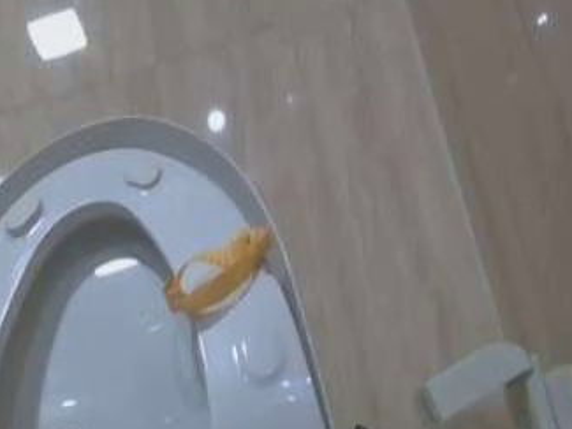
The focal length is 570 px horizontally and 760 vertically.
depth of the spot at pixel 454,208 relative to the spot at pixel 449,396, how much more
7.0in.

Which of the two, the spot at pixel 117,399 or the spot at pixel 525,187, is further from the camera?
The spot at pixel 525,187.

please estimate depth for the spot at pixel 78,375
20.5in.

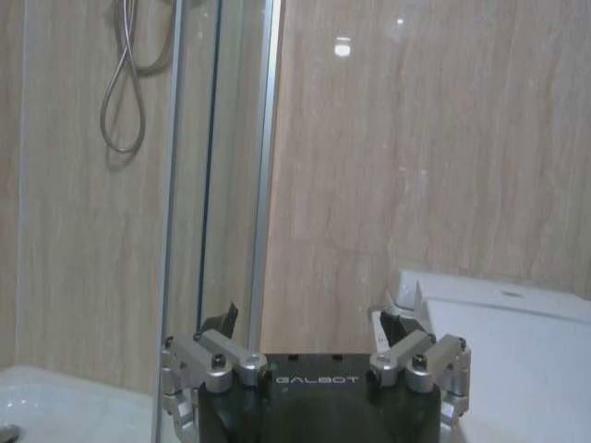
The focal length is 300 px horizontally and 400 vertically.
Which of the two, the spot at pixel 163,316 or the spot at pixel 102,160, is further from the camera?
The spot at pixel 102,160.

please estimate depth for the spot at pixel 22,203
39.6in.

